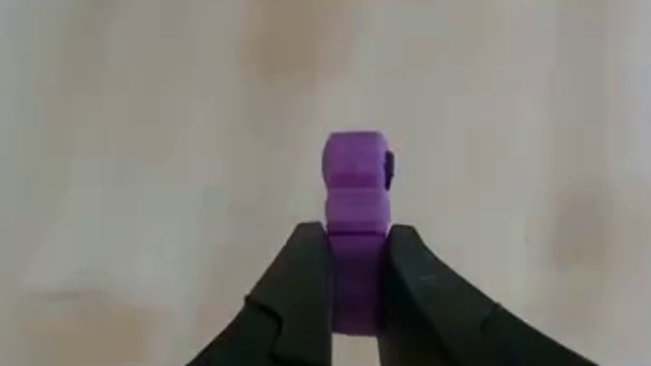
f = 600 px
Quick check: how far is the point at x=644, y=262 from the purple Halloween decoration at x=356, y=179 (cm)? 17.7
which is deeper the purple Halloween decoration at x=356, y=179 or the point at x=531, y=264 point at x=531, y=264
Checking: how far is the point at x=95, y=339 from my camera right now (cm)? 18.8
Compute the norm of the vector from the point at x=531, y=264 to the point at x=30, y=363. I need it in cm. 17.1
